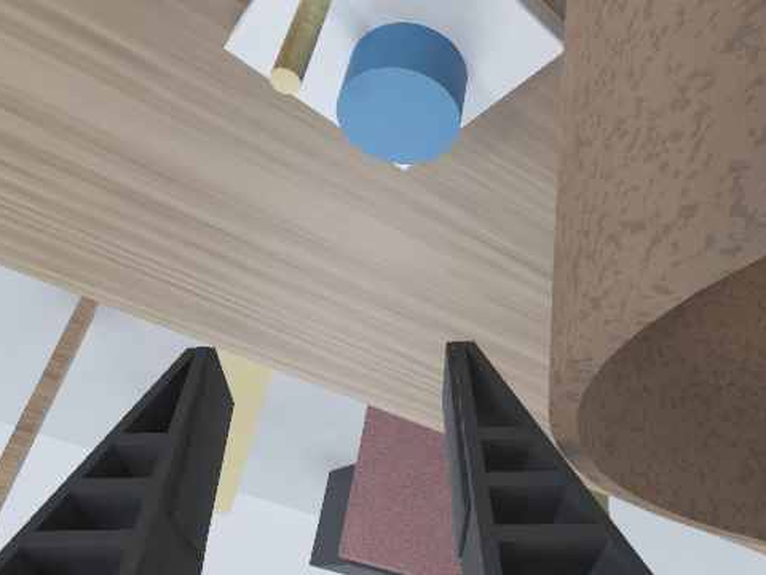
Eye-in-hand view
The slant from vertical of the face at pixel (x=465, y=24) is 90 degrees.
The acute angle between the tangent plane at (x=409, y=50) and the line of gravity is 0 degrees.
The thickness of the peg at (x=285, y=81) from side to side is 0.7 centimeters.
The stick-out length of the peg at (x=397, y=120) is 1.7 centimeters.
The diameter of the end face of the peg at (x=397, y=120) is 3.3 centimeters.
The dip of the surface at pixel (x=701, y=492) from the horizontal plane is 90 degrees.
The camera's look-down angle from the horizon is 31 degrees.
